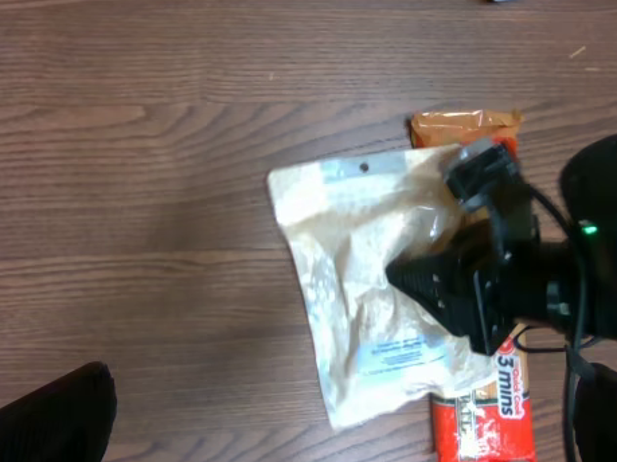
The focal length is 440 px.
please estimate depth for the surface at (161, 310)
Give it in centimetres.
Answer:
About 38.1 centimetres
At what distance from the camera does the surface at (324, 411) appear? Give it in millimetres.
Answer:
About 390 millimetres
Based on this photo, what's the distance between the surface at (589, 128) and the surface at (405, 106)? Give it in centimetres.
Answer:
About 18.1 centimetres
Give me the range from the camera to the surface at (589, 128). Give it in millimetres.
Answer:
About 395 millimetres
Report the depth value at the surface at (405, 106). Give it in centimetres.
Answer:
About 38.6 centimetres
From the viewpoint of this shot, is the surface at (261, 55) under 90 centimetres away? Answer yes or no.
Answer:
Yes
